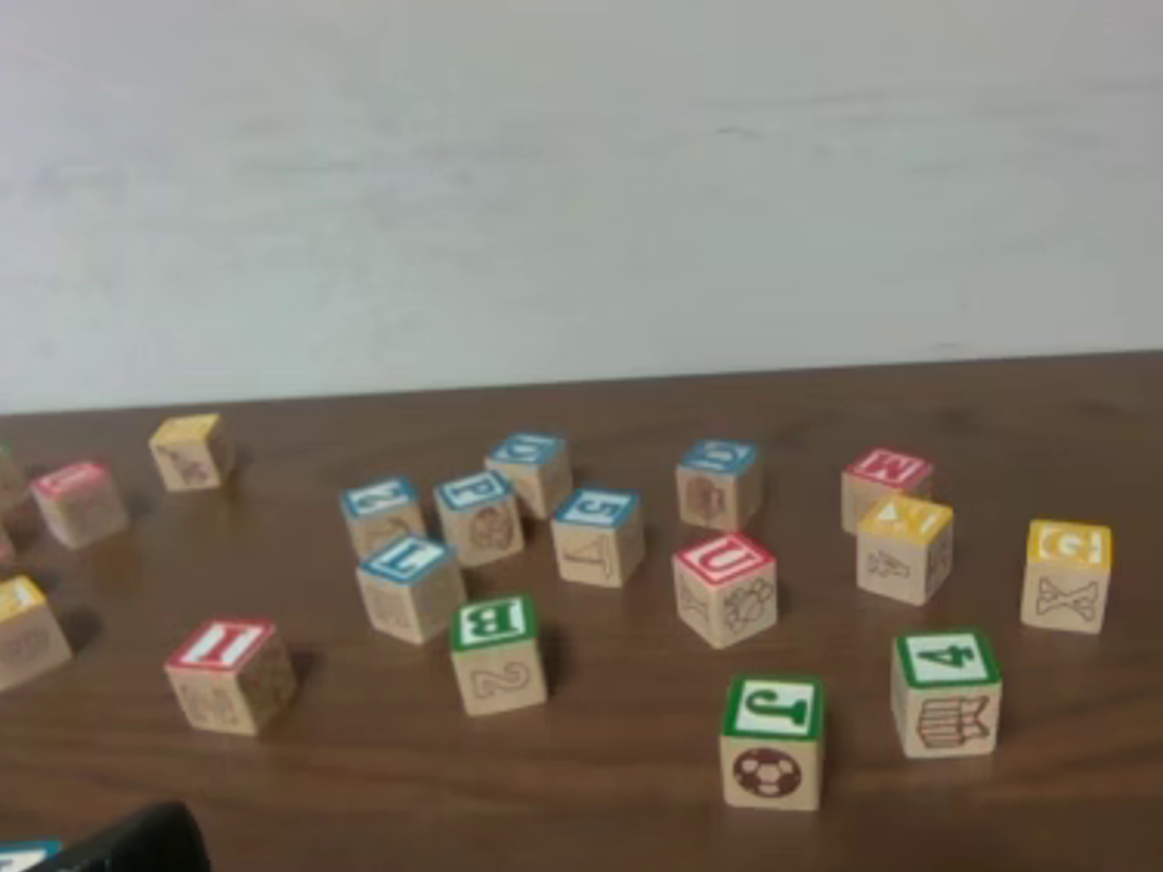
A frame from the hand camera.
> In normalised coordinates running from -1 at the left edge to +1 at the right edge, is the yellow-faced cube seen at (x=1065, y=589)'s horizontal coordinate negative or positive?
positive
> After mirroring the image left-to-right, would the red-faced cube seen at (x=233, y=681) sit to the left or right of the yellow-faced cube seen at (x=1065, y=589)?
right
